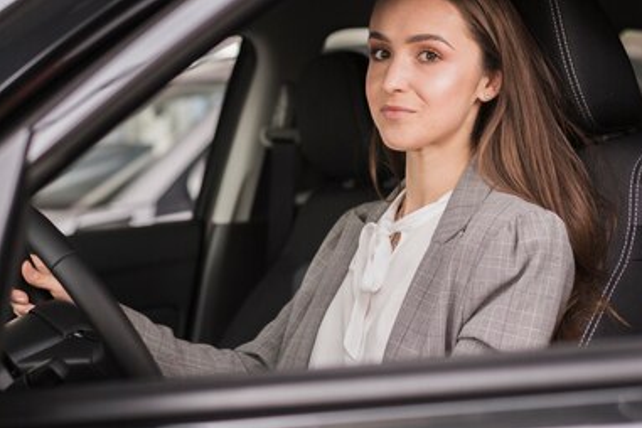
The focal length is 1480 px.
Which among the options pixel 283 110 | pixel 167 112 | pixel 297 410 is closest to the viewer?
pixel 297 410

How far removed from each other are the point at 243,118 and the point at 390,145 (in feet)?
4.20

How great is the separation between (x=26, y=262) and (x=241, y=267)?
4.66 ft

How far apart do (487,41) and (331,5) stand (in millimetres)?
912

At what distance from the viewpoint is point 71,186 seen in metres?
6.85

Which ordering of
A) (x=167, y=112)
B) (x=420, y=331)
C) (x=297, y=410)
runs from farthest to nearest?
(x=167, y=112) → (x=420, y=331) → (x=297, y=410)

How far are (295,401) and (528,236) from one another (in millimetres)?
823

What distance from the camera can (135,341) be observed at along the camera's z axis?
5.22 feet

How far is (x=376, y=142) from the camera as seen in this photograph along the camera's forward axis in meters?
2.83

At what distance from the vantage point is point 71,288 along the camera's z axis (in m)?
1.65

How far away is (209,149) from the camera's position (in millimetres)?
3601

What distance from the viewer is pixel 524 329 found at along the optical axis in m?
1.99

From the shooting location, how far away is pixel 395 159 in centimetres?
276

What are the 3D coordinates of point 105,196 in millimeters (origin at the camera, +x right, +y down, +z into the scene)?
(-931, -76, 6353)

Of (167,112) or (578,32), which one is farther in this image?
(167,112)

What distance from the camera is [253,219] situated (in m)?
3.46

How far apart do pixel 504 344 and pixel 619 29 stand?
1.07 metres

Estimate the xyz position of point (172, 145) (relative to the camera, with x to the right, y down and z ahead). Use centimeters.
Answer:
(-62, -29, 620)

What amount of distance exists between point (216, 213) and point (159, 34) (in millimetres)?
2151

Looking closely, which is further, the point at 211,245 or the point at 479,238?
the point at 211,245

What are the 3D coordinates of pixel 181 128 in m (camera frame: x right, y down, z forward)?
(-0.64, -0.39, 6.69)

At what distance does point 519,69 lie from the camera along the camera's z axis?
7.35 ft

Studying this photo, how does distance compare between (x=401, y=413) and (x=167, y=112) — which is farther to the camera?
(x=167, y=112)
